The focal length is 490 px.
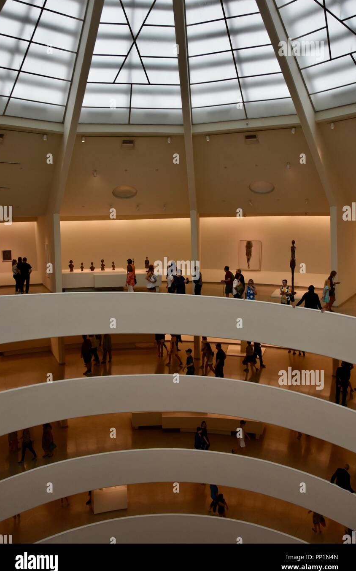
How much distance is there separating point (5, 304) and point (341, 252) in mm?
14440

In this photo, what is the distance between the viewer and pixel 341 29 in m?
16.4

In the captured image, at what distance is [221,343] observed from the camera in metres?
27.7

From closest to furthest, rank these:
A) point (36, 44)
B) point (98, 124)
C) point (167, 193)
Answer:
point (36, 44), point (98, 124), point (167, 193)

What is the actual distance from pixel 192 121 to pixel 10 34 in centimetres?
801

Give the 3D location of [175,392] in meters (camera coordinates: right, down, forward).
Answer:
(-0.10, 4.70, 21.64)

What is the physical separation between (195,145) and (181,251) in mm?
8220

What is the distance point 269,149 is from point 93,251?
11.7 metres

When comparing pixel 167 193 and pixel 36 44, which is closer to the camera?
pixel 36 44

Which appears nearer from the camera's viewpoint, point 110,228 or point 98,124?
point 98,124

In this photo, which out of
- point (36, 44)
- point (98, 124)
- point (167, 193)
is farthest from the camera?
point (167, 193)

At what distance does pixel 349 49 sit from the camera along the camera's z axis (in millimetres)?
16954

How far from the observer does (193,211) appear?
24.6m

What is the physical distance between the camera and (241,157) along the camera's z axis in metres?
22.4

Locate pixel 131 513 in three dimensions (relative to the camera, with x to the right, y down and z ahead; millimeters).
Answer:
(-2069, 10196, 22091)

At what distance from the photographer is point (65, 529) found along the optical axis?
2071cm

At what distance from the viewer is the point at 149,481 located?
22163 millimetres

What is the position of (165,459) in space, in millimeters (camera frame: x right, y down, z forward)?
(-574, 7781, 22015)

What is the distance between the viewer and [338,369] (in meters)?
18.5

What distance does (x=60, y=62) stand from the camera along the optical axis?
18476 millimetres

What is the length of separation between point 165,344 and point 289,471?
10.7m

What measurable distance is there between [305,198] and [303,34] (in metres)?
8.19

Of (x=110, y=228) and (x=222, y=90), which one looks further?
(x=110, y=228)
